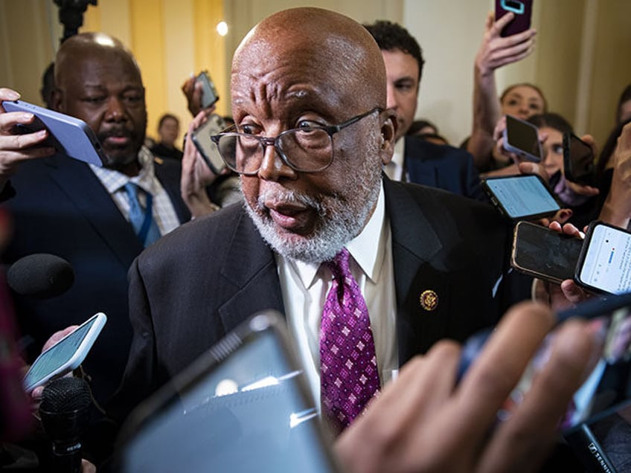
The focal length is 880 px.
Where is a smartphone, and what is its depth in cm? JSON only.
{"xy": [65, 353], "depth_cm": 88.5}
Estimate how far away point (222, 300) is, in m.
1.09
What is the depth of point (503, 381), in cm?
60.0
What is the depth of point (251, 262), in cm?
110.8
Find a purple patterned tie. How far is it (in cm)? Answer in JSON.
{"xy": [345, 349], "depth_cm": 104.2}
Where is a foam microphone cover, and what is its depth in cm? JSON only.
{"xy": [65, 410], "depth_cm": 84.2}
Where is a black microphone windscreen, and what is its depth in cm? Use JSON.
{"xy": [40, 276], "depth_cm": 98.5}
